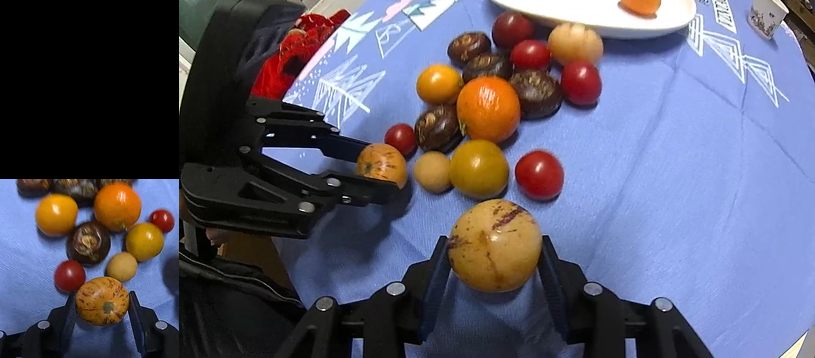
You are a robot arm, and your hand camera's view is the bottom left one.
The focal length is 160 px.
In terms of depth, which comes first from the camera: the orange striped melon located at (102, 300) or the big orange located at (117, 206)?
the orange striped melon
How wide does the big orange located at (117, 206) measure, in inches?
approx. 1.7 in
